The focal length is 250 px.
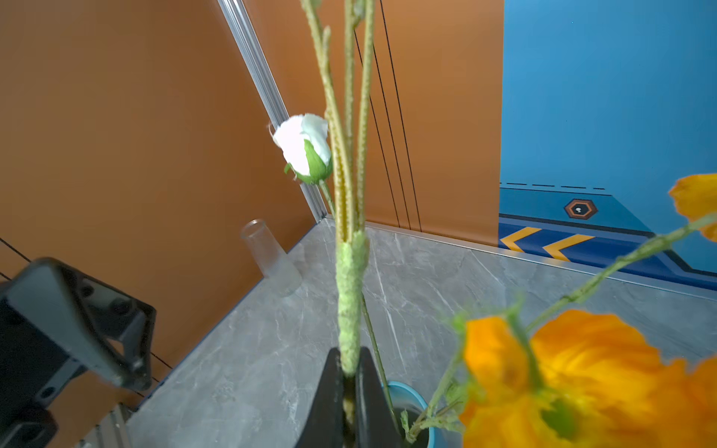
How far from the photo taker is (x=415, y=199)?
69.9cm

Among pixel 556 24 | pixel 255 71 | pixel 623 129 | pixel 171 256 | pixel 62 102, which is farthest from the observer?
pixel 255 71

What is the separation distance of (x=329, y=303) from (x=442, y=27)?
0.59 meters

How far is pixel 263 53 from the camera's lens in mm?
717

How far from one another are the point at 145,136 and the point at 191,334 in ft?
1.64

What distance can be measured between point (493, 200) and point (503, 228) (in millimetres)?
76

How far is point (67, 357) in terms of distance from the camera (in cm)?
15.2

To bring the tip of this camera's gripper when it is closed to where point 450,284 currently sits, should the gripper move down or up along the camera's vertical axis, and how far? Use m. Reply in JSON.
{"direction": "down", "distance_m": 0.092}

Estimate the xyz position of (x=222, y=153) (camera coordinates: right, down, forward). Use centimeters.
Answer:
(-35.6, -16.4, 70.1)

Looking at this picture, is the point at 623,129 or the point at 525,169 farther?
the point at 525,169

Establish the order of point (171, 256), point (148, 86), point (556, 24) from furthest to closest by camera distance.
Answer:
point (171, 256), point (148, 86), point (556, 24)

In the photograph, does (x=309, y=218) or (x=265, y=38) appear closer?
(x=265, y=38)

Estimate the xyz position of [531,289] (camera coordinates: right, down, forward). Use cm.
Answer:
(36.4, 13.6, 50.1)

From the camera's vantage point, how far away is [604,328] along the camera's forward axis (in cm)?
10.1

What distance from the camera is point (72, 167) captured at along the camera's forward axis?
0.49 metres

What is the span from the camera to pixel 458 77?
0.47 m

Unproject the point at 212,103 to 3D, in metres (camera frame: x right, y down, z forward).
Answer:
(-0.364, -0.279, 0.666)

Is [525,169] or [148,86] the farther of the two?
[148,86]

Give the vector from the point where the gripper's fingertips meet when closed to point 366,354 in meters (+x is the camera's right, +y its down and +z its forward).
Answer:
(0.007, -0.006, -0.007)

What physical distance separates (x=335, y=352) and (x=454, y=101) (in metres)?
0.53

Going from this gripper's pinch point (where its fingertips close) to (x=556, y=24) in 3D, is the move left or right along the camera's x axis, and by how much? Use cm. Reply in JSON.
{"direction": "right", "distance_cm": 29.9}

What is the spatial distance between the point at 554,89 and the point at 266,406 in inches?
28.66

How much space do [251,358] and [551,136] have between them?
740 millimetres

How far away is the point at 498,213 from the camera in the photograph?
1.901ft

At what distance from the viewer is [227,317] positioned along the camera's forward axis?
2.521ft

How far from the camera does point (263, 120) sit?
78.2 centimetres

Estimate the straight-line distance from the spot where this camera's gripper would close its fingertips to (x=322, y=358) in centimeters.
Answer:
49.1
